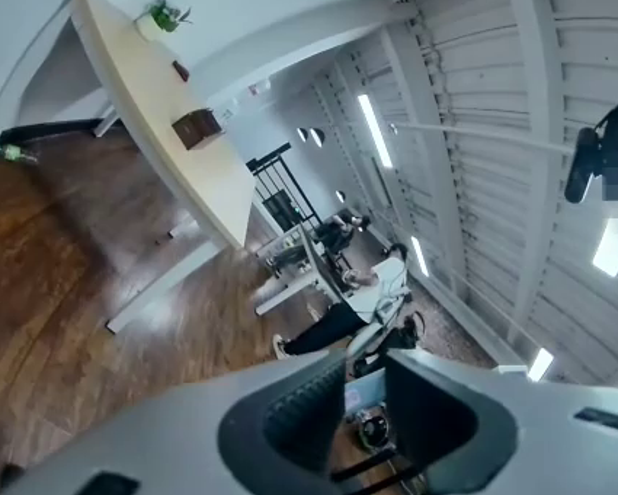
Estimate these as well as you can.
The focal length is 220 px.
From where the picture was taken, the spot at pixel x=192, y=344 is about 1221 mm away.
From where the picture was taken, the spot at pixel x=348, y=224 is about 2776 mm away.
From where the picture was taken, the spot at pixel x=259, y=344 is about 1830 mm away.
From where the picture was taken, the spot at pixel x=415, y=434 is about 74 mm away.
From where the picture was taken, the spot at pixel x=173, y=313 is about 1230 mm away.
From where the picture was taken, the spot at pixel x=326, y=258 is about 2643 mm away.
